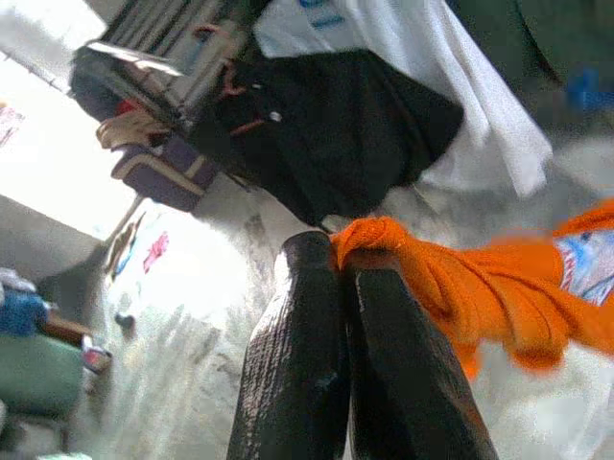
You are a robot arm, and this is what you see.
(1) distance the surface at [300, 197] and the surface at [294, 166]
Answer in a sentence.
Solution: I'd say 87 mm.
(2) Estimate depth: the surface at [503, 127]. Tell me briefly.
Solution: Somewhere near 754 mm.
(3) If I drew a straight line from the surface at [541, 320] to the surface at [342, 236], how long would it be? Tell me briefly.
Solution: Looks like 108 mm.
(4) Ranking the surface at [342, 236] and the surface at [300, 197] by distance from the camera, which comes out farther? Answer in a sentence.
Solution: The surface at [300, 197] is farther.
